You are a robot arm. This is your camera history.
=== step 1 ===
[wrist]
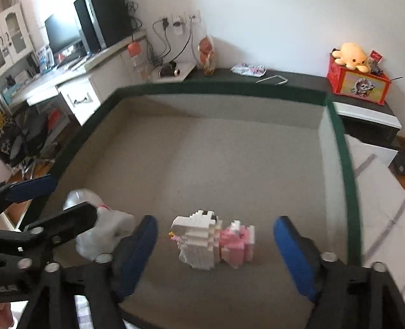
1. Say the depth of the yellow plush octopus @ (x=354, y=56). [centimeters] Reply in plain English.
Estimated at 59.5 centimeters.
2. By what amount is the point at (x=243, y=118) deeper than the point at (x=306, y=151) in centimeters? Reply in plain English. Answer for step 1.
About 4.4 centimeters further away.
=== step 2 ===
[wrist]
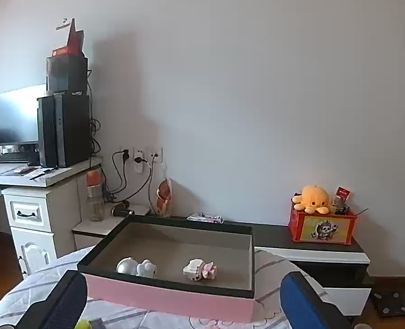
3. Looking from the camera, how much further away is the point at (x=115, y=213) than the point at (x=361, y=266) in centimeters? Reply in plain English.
About 30.9 centimeters.
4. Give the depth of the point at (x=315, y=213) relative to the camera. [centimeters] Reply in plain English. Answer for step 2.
Its depth is about 126.9 centimeters.
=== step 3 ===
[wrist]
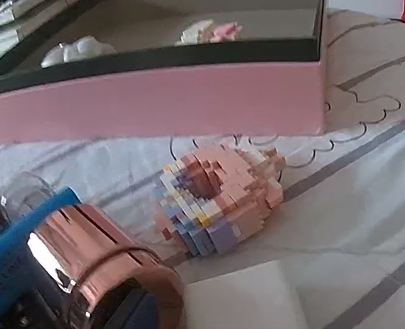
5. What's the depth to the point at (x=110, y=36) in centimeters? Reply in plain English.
The point at (x=110, y=36) sits about 42.1 centimeters away.
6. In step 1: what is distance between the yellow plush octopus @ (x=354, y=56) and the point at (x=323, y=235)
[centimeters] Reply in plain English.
Straight line: 94.3 centimeters.
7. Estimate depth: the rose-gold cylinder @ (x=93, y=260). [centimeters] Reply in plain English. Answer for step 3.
It's roughly 12.0 centimeters from the lens.
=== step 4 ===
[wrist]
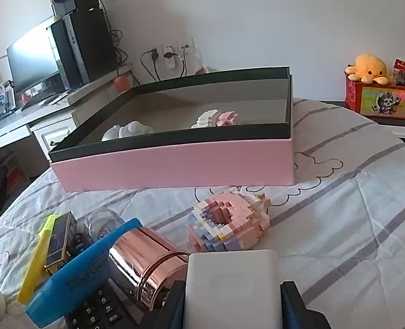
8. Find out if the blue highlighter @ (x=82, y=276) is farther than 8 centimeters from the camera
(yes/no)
yes
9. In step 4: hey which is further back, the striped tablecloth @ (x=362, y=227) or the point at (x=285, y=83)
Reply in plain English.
The point at (x=285, y=83) is farther.
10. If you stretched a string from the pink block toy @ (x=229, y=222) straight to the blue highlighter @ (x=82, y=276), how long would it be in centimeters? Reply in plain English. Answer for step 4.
It comes to 10.7 centimeters.
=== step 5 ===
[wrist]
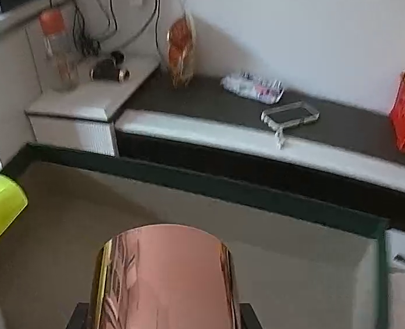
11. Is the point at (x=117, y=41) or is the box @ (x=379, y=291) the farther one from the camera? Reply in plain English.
I'd go with the point at (x=117, y=41).
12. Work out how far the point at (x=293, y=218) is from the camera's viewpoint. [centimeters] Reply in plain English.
The point at (x=293, y=218) sits about 23.8 centimeters away.
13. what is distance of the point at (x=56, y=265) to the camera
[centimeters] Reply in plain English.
I'd estimate 23.9 centimeters.
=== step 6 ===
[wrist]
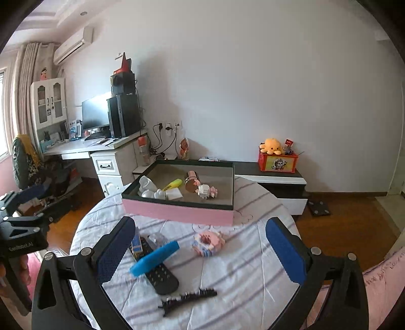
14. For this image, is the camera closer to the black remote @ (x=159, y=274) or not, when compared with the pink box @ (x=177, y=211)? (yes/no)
yes
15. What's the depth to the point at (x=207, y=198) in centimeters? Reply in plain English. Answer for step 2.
That's 154.6 centimeters.
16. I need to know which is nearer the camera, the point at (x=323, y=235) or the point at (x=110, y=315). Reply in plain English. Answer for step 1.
The point at (x=110, y=315) is closer to the camera.
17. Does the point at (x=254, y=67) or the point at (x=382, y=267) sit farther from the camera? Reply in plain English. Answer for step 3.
The point at (x=254, y=67) is further.
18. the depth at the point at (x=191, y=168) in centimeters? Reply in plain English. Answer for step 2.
The point at (x=191, y=168) sits about 152.9 centimeters away.
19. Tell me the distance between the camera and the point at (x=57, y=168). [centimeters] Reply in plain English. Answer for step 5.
That's 27.4 centimeters.
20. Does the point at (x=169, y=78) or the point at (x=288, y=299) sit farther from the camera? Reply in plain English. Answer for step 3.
the point at (x=169, y=78)
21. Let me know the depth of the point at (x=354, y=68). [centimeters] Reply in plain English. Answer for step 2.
I'd say 133.1 centimeters.
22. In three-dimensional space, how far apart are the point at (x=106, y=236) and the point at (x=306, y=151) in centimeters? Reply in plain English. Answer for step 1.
About 20.5 centimeters.
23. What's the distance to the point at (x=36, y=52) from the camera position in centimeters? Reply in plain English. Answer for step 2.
I'd estimate 153.8 centimeters.
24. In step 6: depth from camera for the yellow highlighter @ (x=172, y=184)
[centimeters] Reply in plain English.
Around 46.8 centimeters.
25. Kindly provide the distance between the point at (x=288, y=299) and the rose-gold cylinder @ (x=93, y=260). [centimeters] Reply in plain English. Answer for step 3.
Looks like 6.6 centimeters.
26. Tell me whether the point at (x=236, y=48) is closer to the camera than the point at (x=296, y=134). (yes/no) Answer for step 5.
no
